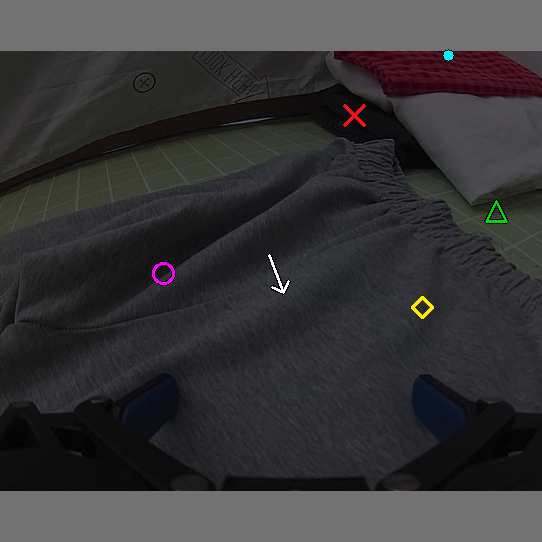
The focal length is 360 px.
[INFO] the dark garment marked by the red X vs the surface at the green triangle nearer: The surface at the green triangle.
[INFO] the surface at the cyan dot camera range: 35.4 cm.
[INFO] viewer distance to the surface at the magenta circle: 19.1 cm.
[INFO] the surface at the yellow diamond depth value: 16.8 cm.
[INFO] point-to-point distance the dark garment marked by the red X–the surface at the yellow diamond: 32.5 cm.
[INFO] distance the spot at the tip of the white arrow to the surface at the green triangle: 23.9 cm.
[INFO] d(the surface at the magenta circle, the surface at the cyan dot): 42.2 cm.
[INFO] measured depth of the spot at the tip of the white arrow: 17.3 cm.
